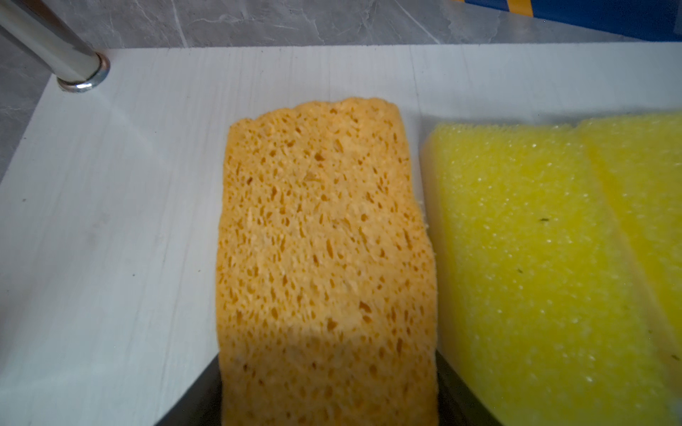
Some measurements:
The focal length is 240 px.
The Euclidean distance from the gripper fingertips to the yellow sponge at (x=545, y=343) is 8cm.
